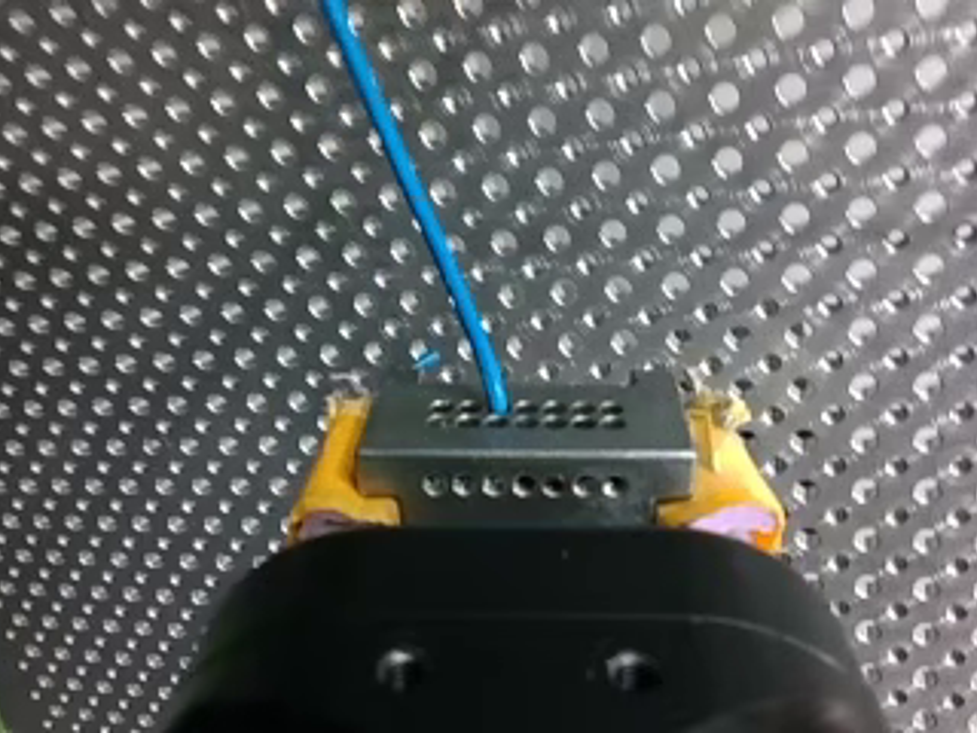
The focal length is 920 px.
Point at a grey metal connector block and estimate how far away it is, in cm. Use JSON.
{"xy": [520, 459], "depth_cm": 11.6}
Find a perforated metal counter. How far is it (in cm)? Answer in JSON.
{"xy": [944, 230], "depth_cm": 29.1}
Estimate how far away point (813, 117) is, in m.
0.288
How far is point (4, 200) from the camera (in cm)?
38.9
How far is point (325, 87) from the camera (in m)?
0.329
